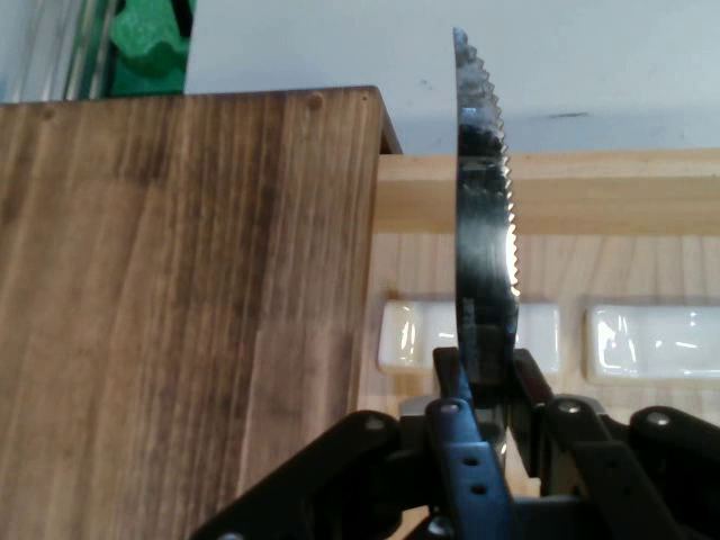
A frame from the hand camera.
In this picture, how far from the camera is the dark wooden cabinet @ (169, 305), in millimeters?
348 mm
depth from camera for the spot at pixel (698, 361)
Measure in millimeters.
368 mm
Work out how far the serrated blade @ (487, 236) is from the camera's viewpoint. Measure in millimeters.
166 mm
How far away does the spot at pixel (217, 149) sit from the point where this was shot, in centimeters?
36.6 cm
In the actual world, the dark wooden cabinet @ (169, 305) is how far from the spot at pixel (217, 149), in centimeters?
8.7 cm
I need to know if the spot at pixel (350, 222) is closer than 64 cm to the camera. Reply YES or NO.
YES
